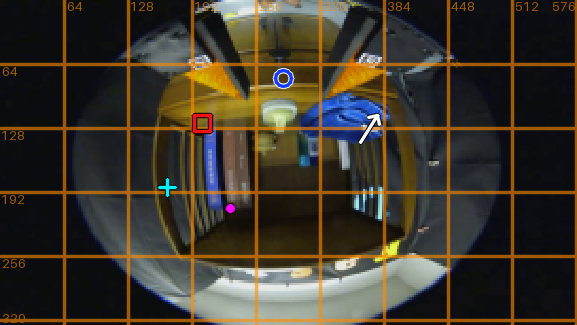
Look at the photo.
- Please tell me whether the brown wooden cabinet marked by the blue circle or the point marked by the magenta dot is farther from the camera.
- The point marked by the magenta dot
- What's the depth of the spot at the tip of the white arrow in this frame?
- 10.9 inches
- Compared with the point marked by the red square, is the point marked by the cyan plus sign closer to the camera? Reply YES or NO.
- YES
